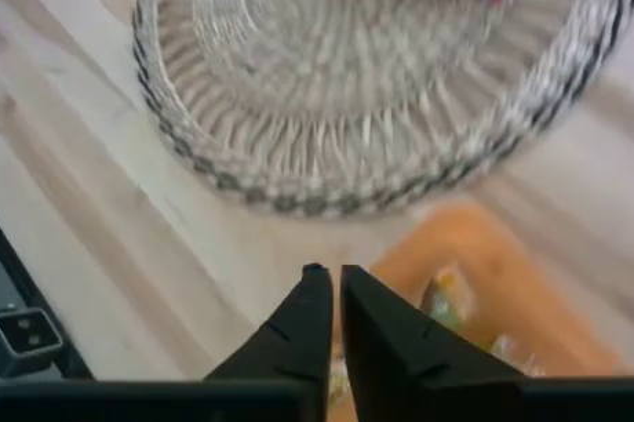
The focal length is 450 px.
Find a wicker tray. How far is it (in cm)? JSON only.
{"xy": [341, 97], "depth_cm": 31.2}
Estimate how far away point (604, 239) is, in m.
0.245
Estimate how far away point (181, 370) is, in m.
0.340
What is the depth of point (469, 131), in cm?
27.6
